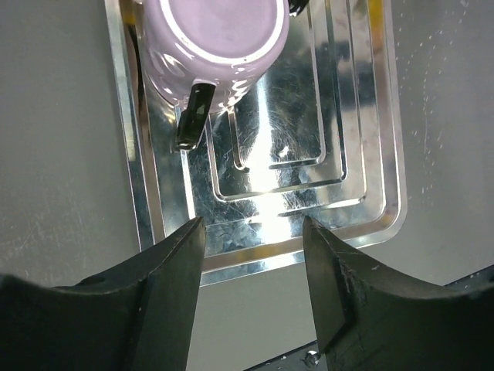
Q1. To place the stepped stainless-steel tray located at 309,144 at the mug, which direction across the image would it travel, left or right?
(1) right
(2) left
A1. 2

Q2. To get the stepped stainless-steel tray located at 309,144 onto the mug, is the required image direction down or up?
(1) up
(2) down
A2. 1

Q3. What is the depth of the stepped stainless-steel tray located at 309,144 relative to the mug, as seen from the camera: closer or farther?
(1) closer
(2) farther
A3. 2

